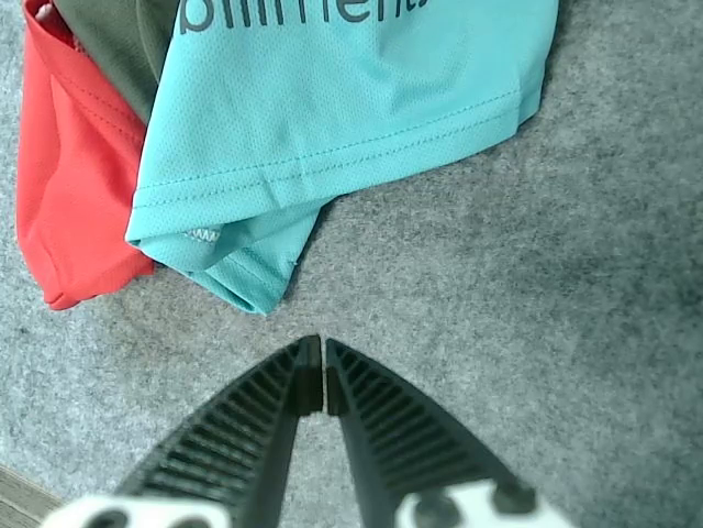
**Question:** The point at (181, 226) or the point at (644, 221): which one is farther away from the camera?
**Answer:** the point at (644, 221)

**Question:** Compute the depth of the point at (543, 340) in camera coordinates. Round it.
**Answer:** about 20 cm

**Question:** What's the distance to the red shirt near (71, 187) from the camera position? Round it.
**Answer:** about 20 cm

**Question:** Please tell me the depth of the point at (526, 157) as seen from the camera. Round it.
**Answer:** about 20 cm

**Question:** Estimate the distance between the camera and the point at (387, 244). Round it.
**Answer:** about 22 cm

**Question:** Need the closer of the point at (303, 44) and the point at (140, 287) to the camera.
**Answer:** the point at (303, 44)

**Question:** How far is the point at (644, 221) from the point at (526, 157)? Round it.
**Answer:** about 5 cm

